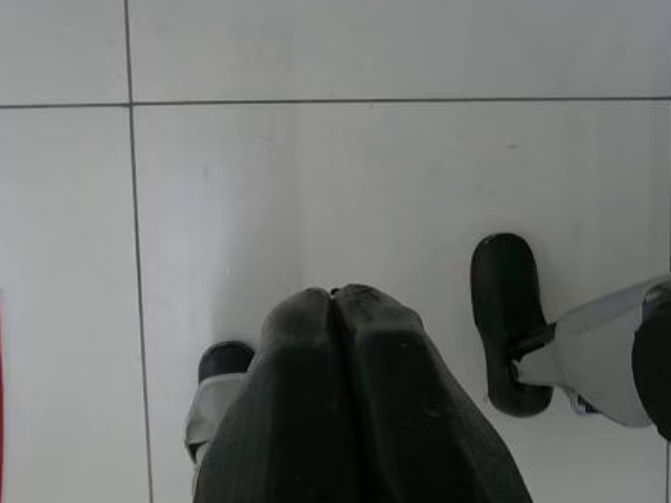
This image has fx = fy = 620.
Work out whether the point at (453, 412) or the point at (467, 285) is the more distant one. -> point at (467, 285)
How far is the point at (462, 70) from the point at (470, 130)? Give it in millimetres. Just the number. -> 60
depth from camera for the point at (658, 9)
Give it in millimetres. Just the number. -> 685
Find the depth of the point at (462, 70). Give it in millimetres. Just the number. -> 653
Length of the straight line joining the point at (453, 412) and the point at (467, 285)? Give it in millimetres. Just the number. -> 603
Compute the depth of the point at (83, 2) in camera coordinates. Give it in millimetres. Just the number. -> 593
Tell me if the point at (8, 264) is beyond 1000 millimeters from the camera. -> no
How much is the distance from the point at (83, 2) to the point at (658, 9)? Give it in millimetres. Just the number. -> 584
